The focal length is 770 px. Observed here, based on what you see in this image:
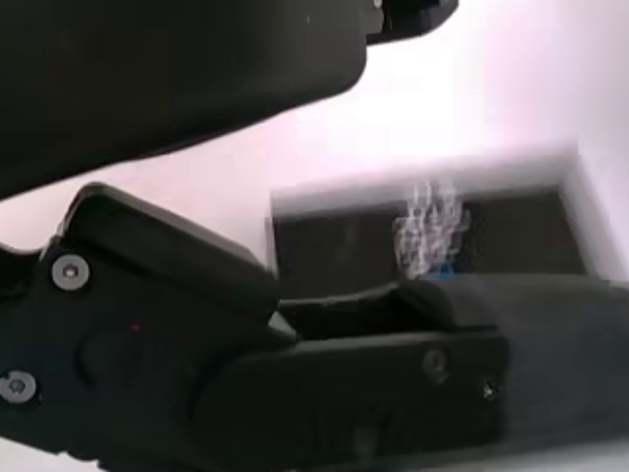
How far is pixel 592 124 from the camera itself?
310 mm

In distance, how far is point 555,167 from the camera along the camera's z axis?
0.301 metres

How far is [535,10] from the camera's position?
1.135ft

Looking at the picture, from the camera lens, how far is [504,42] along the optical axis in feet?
1.111

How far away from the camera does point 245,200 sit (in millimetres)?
305

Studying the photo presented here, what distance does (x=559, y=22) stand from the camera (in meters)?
0.341

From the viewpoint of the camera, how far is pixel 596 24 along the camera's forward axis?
33.8 cm

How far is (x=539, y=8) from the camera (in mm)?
347
